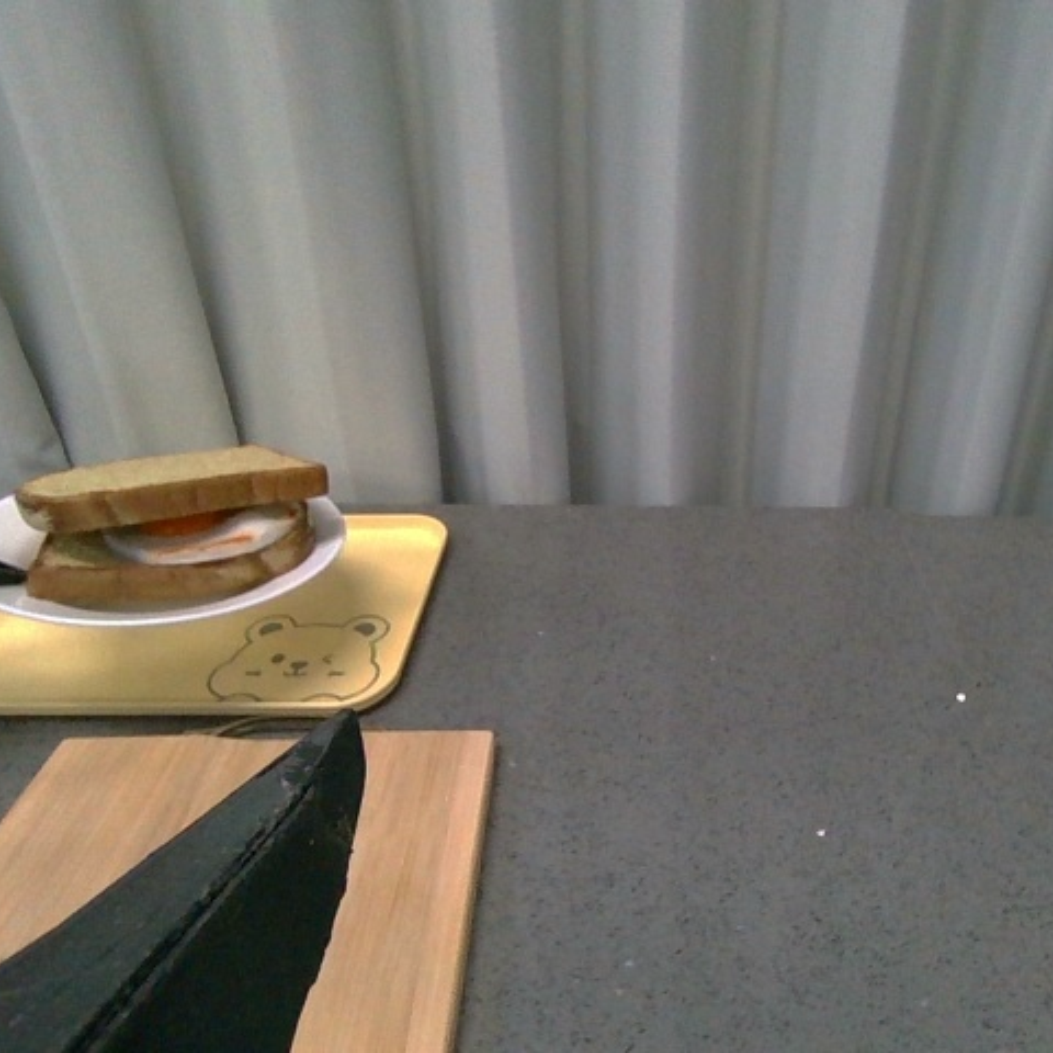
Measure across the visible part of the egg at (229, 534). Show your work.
Real size ≈ 9.6 cm
Edges: (117, 552), (293, 525)
Size in pixels = sqrt((293 - 117)^2 + (552 - 525)^2) = 178 px
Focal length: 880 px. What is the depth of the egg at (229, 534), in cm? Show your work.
Distance from the camera = focal length * real size / size in pixels = 880 * 9.6 / 178 = 47.5 cm
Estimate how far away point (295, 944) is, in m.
0.084
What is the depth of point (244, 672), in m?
0.553
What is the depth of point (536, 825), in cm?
44.6
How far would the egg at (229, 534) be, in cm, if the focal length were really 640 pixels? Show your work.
Distance from the camera = focal length * real size / size in pixels = 640 * 9.6 / 178 = 34.5 cm
